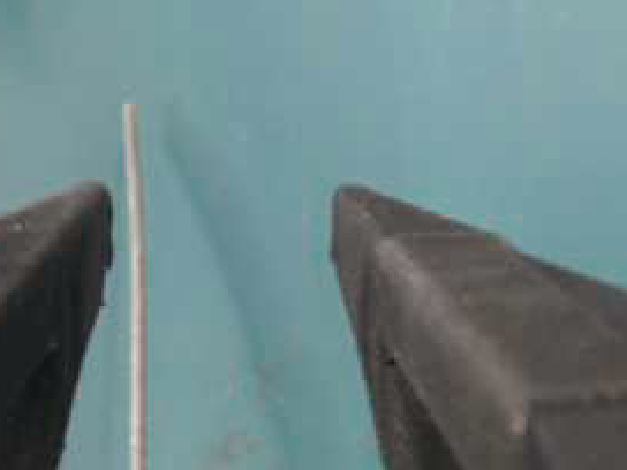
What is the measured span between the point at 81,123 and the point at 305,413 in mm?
70

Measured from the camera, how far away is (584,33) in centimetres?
28.5

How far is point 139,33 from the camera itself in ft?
0.94

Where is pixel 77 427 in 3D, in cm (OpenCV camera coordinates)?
(-4.0, 3.3, 25.5)

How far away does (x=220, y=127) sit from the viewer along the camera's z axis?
0.28 metres

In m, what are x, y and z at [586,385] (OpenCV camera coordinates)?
(0.015, 0.008, 0.086)

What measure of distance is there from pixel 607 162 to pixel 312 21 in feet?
0.20

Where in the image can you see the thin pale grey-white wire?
[139, 349]

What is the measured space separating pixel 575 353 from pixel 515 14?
0.20 meters

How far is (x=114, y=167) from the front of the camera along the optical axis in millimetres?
275

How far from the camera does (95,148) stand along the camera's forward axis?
27.7cm

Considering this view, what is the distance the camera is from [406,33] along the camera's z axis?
11.26 inches

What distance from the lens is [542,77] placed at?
0.28 metres

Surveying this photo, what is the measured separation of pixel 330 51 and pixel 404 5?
0.69 inches

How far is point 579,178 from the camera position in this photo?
27.3 centimetres
